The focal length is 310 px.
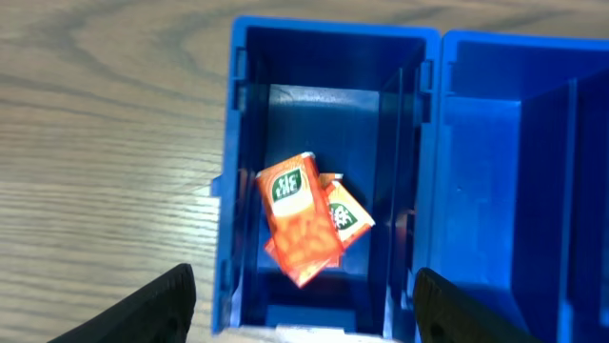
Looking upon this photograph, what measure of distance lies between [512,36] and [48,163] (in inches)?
12.13

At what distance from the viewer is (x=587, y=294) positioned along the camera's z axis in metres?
0.164

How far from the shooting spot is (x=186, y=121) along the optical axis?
230 mm

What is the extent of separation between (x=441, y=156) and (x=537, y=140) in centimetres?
10.9

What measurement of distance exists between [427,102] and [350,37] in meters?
0.048

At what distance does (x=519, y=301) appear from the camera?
20.5 centimetres

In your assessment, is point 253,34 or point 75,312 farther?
point 75,312

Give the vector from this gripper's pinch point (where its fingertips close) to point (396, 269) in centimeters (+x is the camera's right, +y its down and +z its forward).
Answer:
(5.3, 1.7, 7.0)

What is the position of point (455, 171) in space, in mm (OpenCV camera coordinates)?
(112, 0, 219)

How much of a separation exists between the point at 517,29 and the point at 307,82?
0.162m

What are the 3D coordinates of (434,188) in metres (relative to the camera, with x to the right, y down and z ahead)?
(0.062, 0.007, 0.141)

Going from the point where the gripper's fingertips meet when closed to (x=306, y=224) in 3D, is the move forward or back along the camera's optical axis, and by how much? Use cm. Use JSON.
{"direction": "forward", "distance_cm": 9.2}

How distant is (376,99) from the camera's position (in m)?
0.221

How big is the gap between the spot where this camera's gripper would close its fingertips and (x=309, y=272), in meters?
0.100

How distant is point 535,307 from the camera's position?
19.2cm

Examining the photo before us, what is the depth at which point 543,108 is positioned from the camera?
195 mm

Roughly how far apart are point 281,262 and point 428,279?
12.3 cm

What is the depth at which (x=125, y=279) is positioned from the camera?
0.227 meters

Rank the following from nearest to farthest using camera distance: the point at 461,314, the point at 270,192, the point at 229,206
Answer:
1. the point at 461,314
2. the point at 229,206
3. the point at 270,192

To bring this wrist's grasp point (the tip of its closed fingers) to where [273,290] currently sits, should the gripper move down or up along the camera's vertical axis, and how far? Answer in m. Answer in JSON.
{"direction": "down", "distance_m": 0.044}

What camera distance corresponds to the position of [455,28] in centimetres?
22.6

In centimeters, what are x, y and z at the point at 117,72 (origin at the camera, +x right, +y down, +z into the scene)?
(-13.7, -7.6, 23.3)

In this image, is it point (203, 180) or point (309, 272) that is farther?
point (203, 180)

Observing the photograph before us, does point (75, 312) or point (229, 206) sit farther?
point (75, 312)

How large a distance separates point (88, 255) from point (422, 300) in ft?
0.790

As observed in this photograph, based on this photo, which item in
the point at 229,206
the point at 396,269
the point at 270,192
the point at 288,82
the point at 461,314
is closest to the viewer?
the point at 461,314

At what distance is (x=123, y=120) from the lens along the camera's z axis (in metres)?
0.231
